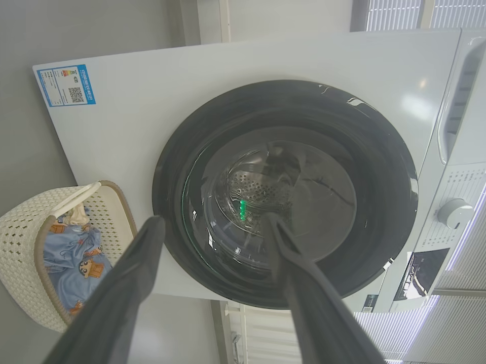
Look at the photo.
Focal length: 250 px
Q: How much is the width of the control knob located at (453,212)? (Unit: centimetres)
A: 5.3 cm
Q: Can you tell how far the control knob located at (453,212) is from the camera? (Unit: centimetres)
A: 44.0 cm
